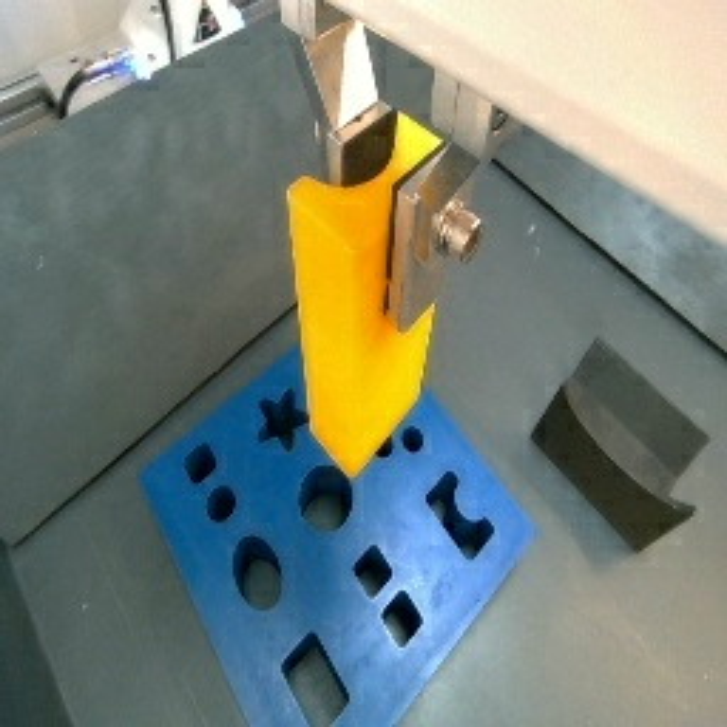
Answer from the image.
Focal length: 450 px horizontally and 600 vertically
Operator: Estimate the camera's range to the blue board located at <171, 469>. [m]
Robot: Looks like 0.361 metres.
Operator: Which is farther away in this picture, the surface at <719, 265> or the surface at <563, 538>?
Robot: It's the surface at <719, 265>.
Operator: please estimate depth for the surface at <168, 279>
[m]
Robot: The surface at <168, 279> sits about 0.423 metres away.
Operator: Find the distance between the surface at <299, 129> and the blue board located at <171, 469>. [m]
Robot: About 0.291 metres apart.
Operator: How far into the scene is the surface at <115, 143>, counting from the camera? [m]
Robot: It's 0.434 metres away.
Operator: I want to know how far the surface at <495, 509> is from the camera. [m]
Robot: Roughly 0.360 metres.
